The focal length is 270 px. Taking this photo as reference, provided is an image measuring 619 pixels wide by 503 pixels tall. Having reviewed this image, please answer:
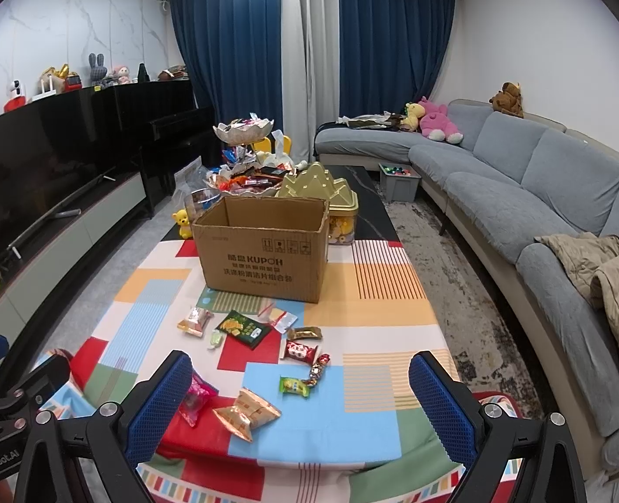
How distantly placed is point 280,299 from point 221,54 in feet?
9.255

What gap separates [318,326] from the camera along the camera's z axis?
45.5 centimetres

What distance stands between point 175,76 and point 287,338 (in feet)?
9.656

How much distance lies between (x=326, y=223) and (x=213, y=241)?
206mm

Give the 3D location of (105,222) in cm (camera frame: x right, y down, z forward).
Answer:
(-123.5, -20.4, 129.9)

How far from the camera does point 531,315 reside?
673mm

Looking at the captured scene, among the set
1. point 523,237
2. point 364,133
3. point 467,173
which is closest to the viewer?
point 523,237

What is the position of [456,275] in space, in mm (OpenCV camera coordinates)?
(722, 104, 1185)

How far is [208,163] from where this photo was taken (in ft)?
8.164

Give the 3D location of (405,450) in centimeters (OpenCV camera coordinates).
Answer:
(12.8, 25.4, 26.4)

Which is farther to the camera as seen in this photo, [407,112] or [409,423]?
[407,112]

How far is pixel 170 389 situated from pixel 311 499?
33.8 centimetres

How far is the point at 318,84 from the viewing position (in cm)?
241.4

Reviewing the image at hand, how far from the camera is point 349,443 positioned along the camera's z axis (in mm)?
280

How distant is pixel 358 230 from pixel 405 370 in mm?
436

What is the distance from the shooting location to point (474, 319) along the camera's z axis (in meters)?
0.943

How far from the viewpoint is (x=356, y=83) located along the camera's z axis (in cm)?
239.2

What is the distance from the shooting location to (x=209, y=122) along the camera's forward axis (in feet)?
8.119

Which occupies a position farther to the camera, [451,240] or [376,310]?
[451,240]

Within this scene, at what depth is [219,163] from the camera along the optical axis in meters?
2.721

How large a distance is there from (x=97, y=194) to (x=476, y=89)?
3314 millimetres

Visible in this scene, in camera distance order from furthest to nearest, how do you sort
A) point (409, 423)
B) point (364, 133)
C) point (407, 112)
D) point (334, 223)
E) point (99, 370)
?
1. point (407, 112)
2. point (364, 133)
3. point (334, 223)
4. point (99, 370)
5. point (409, 423)

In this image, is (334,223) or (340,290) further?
(334,223)
